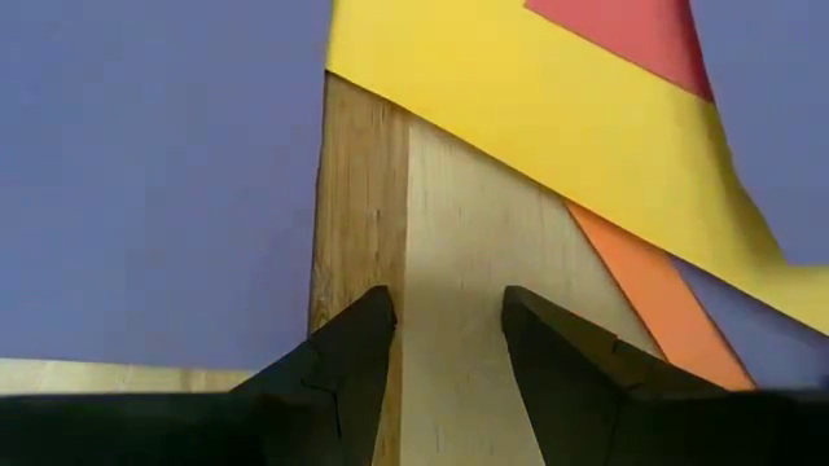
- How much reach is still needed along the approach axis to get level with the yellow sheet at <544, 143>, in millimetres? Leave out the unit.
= 21
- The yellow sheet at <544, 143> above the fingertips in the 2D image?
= yes
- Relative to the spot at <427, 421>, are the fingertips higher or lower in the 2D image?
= higher
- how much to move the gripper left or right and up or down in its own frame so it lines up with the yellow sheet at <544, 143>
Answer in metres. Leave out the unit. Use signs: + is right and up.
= [0.026, 0.039]
